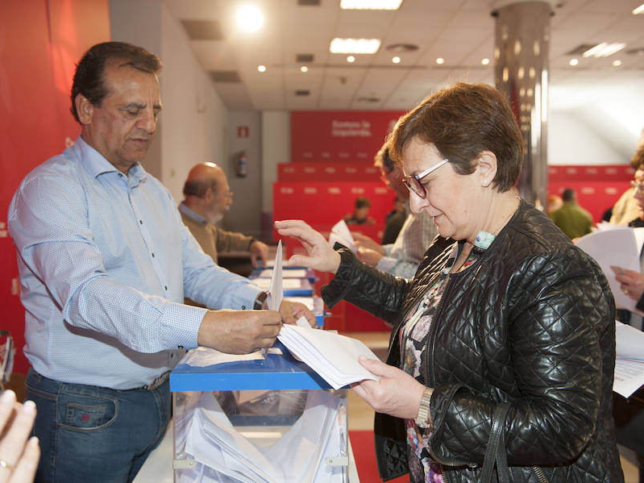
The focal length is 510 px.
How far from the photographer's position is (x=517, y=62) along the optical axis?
6.05 meters

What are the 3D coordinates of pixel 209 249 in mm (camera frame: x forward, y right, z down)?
(4102, -896, 64)

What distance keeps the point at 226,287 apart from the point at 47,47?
2.29m

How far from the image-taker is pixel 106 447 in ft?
4.40

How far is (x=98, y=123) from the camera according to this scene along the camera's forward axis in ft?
4.98

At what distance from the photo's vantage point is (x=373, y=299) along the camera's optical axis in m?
1.60

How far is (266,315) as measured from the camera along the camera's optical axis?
1073 millimetres

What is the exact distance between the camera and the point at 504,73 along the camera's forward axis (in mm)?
6166

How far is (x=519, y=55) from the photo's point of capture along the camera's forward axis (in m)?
6.06

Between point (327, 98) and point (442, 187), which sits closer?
point (442, 187)

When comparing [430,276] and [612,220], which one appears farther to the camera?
[612,220]

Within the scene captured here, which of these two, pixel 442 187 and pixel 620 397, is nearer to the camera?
pixel 442 187

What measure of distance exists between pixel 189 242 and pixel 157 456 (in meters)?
0.72

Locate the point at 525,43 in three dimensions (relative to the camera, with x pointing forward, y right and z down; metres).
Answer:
(6.08, 2.42, -2.35)

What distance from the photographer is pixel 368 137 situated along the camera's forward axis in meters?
12.9

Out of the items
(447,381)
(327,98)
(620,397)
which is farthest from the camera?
(327,98)

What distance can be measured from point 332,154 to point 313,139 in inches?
24.3

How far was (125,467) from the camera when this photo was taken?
139cm

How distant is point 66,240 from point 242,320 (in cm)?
50

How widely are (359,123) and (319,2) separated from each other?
6702mm

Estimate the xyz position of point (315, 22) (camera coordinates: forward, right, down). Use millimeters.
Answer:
(7000, -88, -2994)

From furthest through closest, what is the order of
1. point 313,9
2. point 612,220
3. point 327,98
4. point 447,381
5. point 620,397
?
point 327,98, point 313,9, point 612,220, point 620,397, point 447,381

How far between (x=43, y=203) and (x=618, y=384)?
4.91 feet
